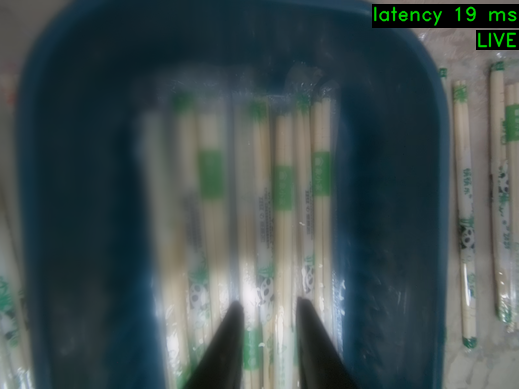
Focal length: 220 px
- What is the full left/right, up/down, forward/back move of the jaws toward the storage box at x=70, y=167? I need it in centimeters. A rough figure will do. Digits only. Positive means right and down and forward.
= [-8, -6, 1]
